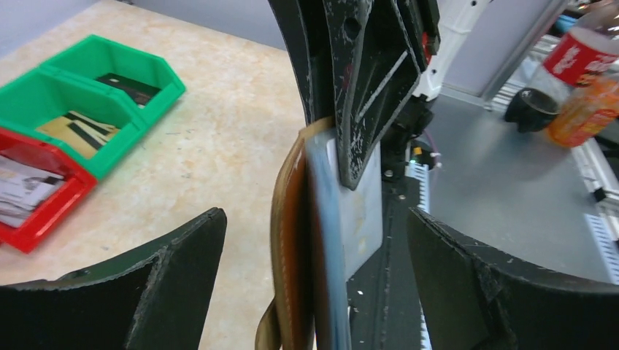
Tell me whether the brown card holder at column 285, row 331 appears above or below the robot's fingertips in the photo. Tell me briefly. The brown card holder at column 285, row 331 appears below the robot's fingertips in the photo.
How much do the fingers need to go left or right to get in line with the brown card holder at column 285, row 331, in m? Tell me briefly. Measured left/right from the fingertips, the brown card holder at column 285, row 331 sits 0.01m left.
